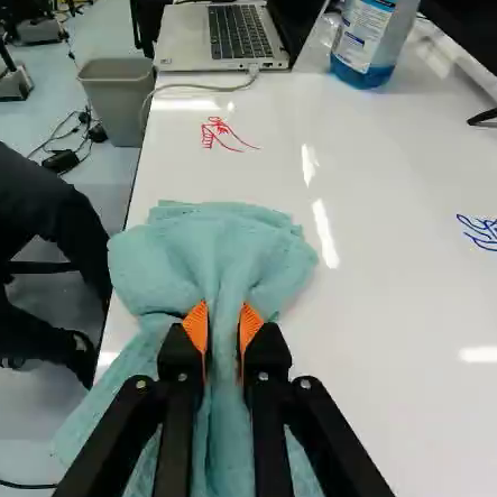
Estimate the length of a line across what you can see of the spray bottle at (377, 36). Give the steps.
Real size ≈ 9.2 cm
Opposite edges: (341, 25), (403, 44)
Size in pixels = sqrt((403 - 341)^2 + (44 - 25)^2) = 65 px
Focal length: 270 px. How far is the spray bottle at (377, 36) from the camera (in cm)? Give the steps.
Distance from the camera = focal length * real size / size in pixels = 270 * 9.2 / 65 = 38.2 cm
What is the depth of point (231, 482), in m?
0.14
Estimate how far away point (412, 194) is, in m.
0.29
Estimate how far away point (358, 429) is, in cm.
17.3
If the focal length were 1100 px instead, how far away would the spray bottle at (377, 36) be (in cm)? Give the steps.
Distance from the camera = focal length * real size / size in pixels = 1100 * 9.2 / 65 = 155.7 cm
